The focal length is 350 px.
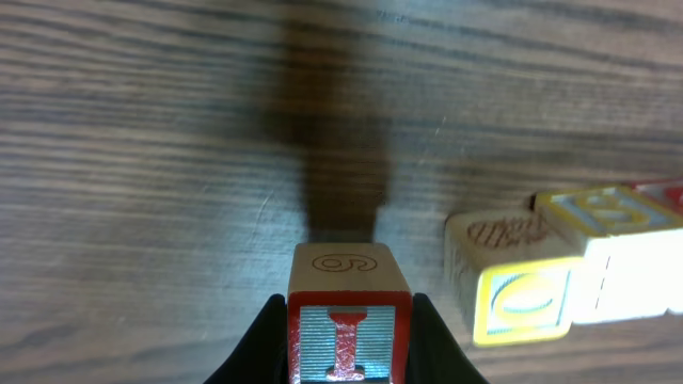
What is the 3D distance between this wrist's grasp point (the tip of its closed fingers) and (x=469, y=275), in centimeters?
4.1

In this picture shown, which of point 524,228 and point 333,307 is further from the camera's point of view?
point 524,228

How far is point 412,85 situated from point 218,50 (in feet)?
0.185

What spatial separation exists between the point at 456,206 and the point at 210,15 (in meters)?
0.095

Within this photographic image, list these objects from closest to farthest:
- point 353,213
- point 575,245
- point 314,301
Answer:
point 314,301, point 575,245, point 353,213

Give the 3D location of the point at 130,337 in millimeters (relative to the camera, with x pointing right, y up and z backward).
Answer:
(-87, -59, -140)

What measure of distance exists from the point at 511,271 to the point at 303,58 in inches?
3.30

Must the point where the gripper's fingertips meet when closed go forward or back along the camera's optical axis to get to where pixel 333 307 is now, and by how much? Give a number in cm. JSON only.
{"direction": "back", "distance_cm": 1.8}

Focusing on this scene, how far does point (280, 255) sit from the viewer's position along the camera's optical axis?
0.413 ft

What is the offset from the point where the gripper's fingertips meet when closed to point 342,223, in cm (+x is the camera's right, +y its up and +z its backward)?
(0.1, 2.3, -2.6)

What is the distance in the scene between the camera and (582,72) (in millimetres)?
102

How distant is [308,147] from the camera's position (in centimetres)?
10.9

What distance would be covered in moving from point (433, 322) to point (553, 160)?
0.074 m

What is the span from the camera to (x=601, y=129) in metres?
0.110

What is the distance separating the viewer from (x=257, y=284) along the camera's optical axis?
131 mm

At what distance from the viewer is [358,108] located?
0.105m

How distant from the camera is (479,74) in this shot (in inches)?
4.00

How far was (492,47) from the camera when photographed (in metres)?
0.099

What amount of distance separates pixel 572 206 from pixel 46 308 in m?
0.193

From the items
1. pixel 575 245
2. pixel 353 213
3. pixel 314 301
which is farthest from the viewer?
pixel 353 213

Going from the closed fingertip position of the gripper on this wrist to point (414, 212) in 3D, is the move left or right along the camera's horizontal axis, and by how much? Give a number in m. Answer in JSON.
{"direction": "right", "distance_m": 0.026}

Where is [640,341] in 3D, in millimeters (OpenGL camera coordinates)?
(133, -66, -153)

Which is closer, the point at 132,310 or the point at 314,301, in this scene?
the point at 314,301

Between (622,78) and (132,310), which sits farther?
(132,310)

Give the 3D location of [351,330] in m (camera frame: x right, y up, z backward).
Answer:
(0.002, -0.031, -0.078)

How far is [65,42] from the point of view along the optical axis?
9.4 centimetres

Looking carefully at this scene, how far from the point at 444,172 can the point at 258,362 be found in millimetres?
80
